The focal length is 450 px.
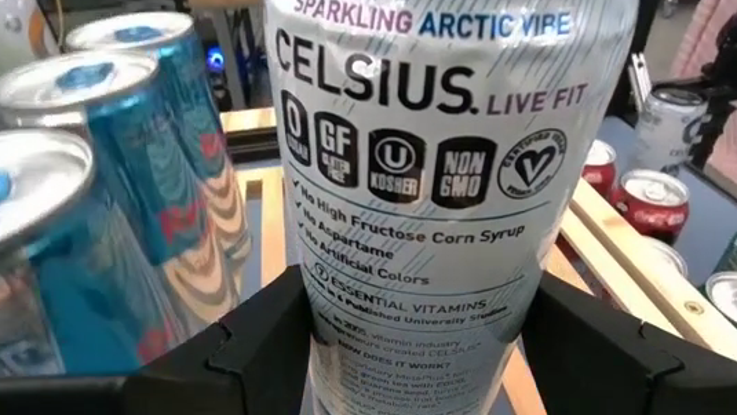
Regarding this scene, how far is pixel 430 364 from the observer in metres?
0.09

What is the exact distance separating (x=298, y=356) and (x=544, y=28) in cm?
7.0

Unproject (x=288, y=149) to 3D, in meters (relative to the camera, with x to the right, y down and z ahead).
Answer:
(-0.013, -0.009, 0.071)

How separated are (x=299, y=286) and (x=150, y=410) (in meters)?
0.05

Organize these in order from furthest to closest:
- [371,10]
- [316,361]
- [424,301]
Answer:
[316,361] > [424,301] > [371,10]

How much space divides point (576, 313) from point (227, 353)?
2.31 inches

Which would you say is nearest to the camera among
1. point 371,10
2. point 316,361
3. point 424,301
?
point 371,10

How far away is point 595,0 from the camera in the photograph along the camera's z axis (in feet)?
0.17

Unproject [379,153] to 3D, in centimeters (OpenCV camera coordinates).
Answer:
(0.1, -0.7, 6.0)

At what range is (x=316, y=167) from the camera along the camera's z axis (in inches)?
2.63

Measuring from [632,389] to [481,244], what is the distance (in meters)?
0.03

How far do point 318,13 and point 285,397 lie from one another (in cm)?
6.4

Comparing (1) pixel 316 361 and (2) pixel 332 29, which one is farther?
(1) pixel 316 361

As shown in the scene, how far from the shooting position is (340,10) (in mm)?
52

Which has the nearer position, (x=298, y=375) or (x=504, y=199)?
(x=504, y=199)

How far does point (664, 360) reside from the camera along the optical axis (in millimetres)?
61

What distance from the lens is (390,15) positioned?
0.05 meters

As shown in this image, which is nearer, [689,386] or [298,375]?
[689,386]

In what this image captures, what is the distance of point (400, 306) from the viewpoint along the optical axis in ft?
0.25

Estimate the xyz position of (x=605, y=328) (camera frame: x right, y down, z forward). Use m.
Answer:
(0.039, 0.020, 0.072)

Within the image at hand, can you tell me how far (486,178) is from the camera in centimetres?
6.0

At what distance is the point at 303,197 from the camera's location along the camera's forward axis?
74mm

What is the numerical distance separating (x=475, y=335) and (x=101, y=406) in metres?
0.06
